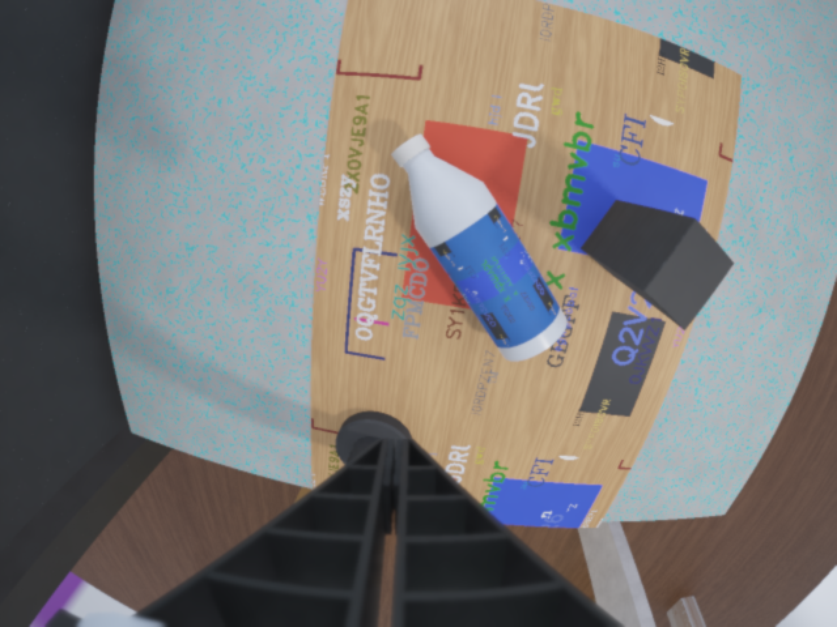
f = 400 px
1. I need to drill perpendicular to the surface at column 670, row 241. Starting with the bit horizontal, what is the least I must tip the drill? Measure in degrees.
1 degree
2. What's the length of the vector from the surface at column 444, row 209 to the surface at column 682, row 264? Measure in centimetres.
17.4 cm
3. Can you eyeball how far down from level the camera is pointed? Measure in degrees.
69 degrees
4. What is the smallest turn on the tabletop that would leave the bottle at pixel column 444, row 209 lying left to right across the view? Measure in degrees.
55 degrees
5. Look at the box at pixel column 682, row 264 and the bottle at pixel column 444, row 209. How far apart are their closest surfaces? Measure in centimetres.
4.7 cm
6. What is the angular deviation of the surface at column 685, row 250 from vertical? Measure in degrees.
89 degrees
